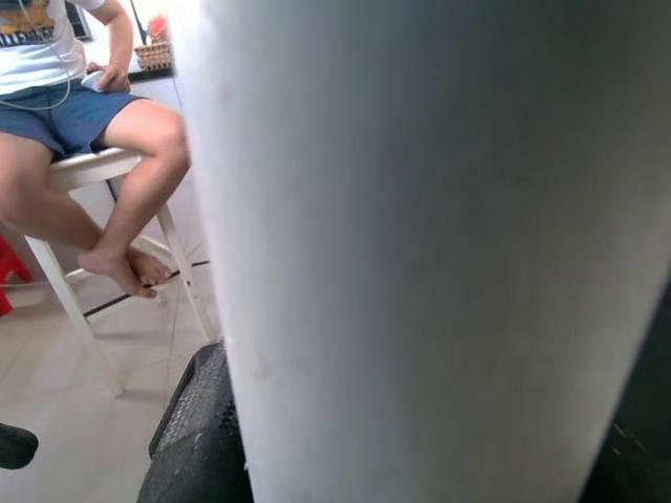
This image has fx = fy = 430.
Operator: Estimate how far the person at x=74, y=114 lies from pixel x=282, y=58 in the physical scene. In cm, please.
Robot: 113.8 centimetres
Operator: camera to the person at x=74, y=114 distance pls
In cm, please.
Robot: 97.1 centimetres
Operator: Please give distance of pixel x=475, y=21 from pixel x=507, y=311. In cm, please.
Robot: 3.2 centimetres
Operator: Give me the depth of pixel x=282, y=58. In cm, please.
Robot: 4.2 centimetres
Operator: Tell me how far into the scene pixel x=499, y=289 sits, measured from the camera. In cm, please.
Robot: 4.9 centimetres
